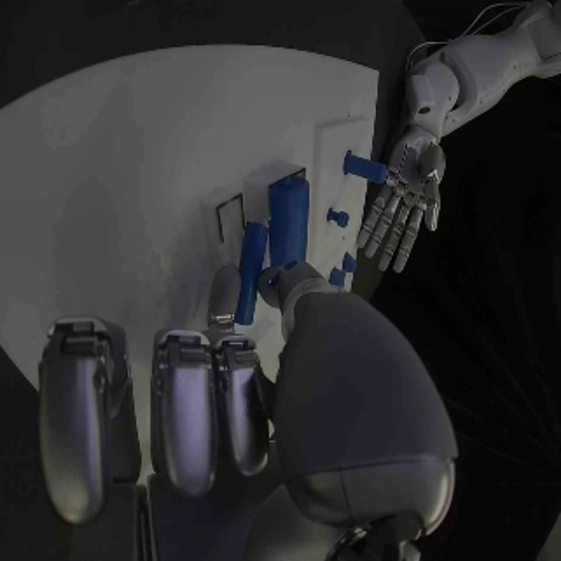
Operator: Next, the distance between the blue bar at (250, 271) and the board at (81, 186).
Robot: about 9.6 centimetres
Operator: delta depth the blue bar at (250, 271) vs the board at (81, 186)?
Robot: about 7.1 centimetres
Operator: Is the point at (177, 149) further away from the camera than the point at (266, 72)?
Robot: no
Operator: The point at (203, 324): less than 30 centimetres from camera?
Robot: yes
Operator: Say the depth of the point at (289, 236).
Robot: about 14.6 centimetres
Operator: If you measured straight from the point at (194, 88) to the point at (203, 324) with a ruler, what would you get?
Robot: about 11.1 centimetres
